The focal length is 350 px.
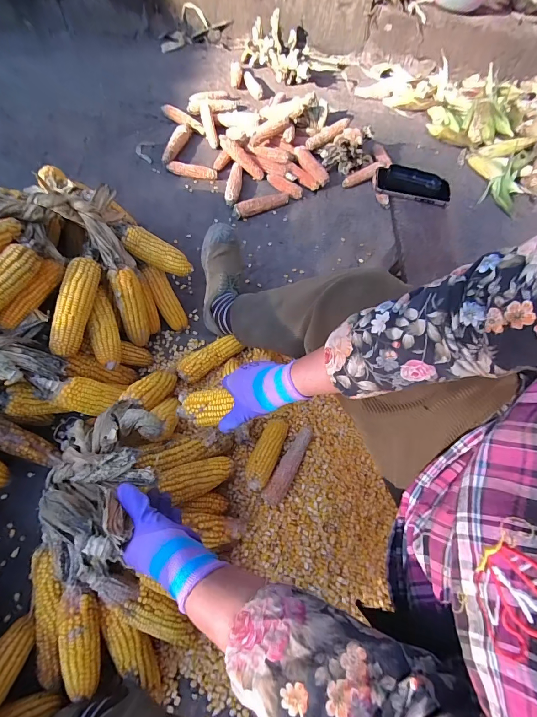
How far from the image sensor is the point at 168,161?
116.1 centimetres

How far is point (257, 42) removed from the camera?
161.5 centimetres

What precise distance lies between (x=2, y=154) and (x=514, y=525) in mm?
1542

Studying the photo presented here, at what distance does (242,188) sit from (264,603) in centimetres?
118.6

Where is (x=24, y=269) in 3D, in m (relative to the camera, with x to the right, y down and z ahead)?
(-0.410, -0.148, 0.563)

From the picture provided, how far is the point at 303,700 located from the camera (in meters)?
0.240

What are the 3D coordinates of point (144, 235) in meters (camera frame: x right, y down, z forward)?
(-0.264, -0.258, 0.722)

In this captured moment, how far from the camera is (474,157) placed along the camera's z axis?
4.716 feet

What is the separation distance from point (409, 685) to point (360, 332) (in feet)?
0.944

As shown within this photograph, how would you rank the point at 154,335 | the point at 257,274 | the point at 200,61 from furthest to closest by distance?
the point at 200,61 > the point at 257,274 > the point at 154,335

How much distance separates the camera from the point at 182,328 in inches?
33.75

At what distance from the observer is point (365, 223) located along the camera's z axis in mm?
1178

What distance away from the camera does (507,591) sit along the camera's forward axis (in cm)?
17.2

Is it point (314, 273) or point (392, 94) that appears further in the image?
point (392, 94)

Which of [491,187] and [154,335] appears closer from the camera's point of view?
[154,335]

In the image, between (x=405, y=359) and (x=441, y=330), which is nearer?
(x=441, y=330)

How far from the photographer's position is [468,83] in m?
1.750

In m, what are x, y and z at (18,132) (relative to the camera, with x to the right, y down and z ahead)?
(-0.857, -0.771, 1.150)

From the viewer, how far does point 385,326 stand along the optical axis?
0.363 metres

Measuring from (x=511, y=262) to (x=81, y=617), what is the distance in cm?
66.4

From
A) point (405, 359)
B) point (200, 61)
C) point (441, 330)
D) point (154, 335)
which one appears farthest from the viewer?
point (200, 61)

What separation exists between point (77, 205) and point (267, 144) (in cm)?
80.4

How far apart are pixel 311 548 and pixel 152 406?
14.99 inches
